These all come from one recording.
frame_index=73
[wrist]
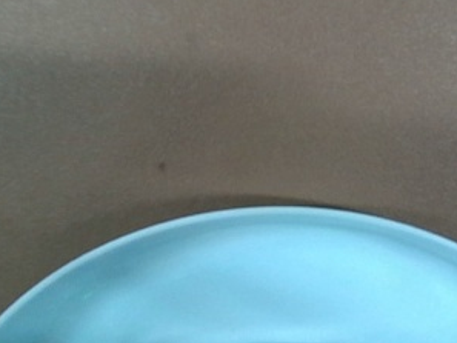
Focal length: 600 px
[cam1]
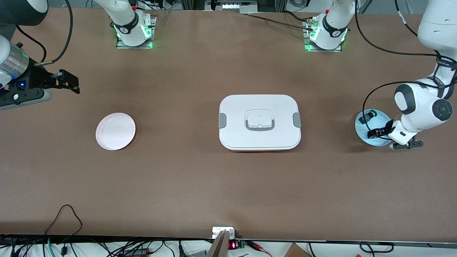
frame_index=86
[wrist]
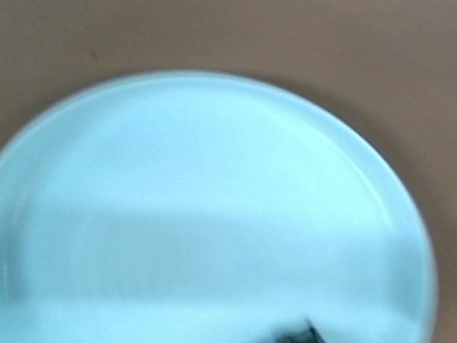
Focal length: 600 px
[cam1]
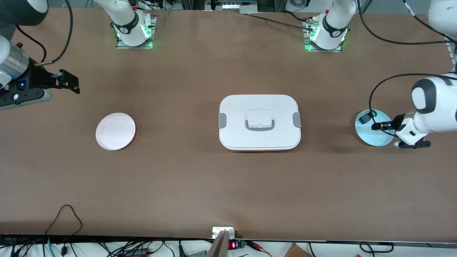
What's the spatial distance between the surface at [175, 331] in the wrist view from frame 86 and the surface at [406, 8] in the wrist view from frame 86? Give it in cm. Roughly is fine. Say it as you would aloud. Sixteen centimetres
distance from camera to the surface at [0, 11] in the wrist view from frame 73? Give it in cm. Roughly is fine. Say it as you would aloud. Fifteen centimetres
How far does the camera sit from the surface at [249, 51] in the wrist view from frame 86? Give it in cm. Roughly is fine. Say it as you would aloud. Twenty-two centimetres
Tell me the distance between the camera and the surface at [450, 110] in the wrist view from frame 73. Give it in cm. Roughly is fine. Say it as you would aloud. Fourteen centimetres
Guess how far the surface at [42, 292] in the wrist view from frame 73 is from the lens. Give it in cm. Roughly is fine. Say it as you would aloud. Fourteen centimetres
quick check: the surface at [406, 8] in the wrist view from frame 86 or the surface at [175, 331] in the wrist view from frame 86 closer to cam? The surface at [406, 8] in the wrist view from frame 86
